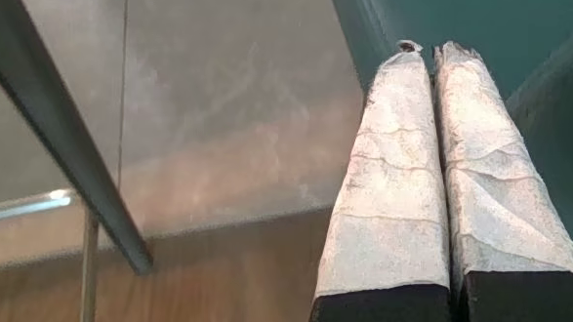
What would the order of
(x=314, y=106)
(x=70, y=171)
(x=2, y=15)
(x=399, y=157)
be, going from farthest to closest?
(x=314, y=106), (x=70, y=171), (x=2, y=15), (x=399, y=157)

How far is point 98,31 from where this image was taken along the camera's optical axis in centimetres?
123.1

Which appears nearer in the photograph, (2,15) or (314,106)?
(2,15)

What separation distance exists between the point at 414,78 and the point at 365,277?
0.05m

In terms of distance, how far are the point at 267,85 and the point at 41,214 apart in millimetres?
407

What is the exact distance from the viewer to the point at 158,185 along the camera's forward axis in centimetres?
100.8

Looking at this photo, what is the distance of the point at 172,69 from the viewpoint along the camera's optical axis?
1159 mm

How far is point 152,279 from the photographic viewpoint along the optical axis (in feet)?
2.99

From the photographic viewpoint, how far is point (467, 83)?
110 mm

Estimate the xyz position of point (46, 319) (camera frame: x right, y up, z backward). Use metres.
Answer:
(-0.305, -0.203, -0.885)

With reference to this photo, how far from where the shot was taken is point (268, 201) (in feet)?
3.19

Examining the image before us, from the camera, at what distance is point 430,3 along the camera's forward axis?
321mm

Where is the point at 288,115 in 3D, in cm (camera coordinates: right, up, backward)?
(0.7, 7.8, -107.5)

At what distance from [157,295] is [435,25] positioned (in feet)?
2.23

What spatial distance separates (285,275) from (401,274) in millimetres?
826

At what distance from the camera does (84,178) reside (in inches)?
28.40

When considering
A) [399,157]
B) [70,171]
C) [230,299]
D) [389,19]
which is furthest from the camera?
[230,299]

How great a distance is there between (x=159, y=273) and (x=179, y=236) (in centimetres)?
6.1

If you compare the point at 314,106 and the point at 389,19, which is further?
the point at 314,106

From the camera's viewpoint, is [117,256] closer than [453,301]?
No

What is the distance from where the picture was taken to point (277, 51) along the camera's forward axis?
1.17 metres

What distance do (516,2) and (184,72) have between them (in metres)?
0.89

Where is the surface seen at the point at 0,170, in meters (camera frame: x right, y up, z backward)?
(-0.428, -0.011, -1.029)
